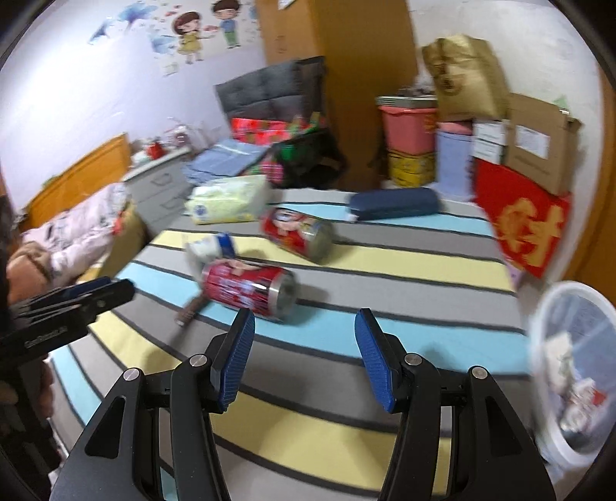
### how much behind the spot at <244, 306> is the spot at <481, 191>
No need to be exact.
0.46 m

### For this image, determine the depth of the spot at <366, 81>. No need to be exact.
0.77 m

### I'd like the distance from the camera to the spot at <251, 432>. No need to be exact.
0.14 m

### Depth of the spot at <261, 55> from the viewer? No need to be exact.
1.15 m

### What depth does the camera see the spot at <133, 398> at? No need to be exact.
0.05 m

### If I'm looking through this camera, how far away is the spot at <203, 382>? No need to be exact.
0.07 m

### Between the spot at <244, 306> and the spot at <203, 382>, how far is it? No need to be exact.
0.14 m

